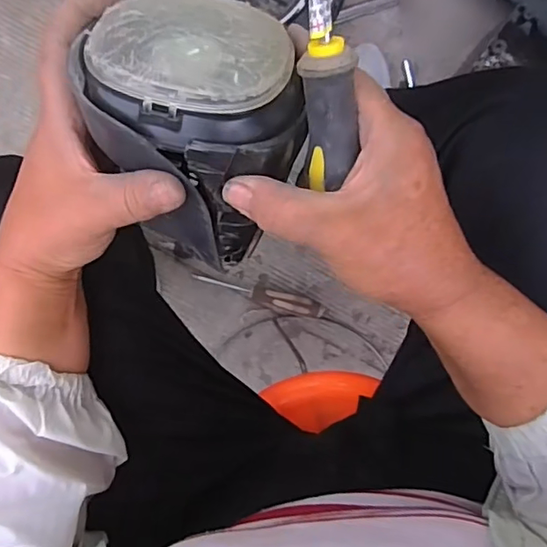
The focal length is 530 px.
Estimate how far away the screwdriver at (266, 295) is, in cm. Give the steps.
Edge pixels: (192, 273), (324, 315)
Real span parallel to the image plane ≈ 22.2 cm
Span in pixels = √((324 − 192)² + (315 − 273)²) = 139 px
Distance = focal length × real span / span in pixels = 530 × 22.2 / 139 = 84.6 cm
